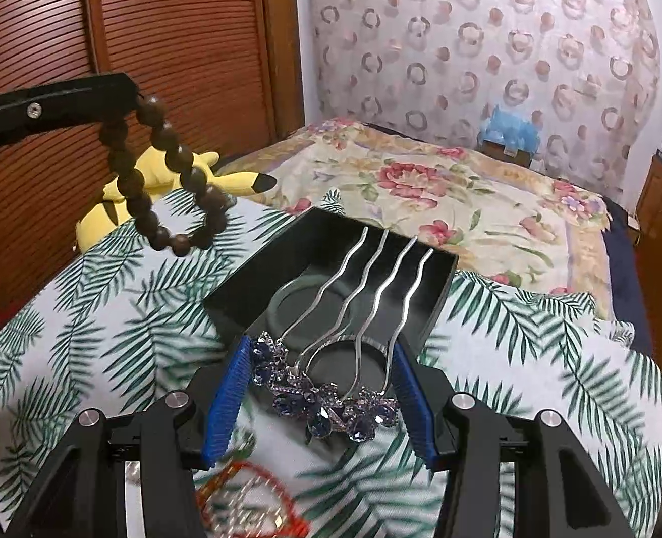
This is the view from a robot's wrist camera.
closer: the spot at pixel (317, 499) or the spot at pixel (498, 175)	the spot at pixel (317, 499)
lens-to-spot at pixel (503, 318) distance	23.2 cm
the spot at pixel (502, 339) depth estimate	21.7 cm
the spot at pixel (283, 10) compared to the spot at pixel (404, 171), nearer	the spot at pixel (404, 171)
measured depth of the spot at pixel (274, 32)	104.0 cm
range the spot at pixel (274, 32) to the spot at pixel (502, 339)	140.2 cm
